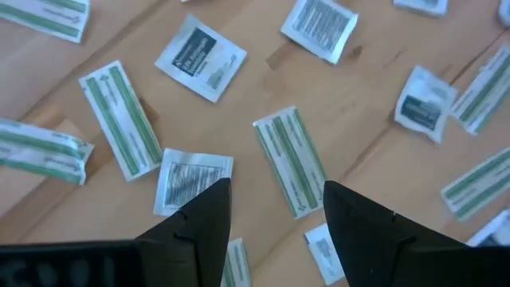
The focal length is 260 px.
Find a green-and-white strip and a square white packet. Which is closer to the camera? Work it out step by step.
Green-and-white strip: at (107, 87), depth ≈ 20.2 cm
Square white packet: at (427, 96), depth ≈ 23.4 cm
Depths: 20.2 < 23.4
Closer to the camera: green-and-white strip
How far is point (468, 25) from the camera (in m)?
0.241
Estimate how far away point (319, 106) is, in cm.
22.2
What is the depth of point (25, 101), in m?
0.195
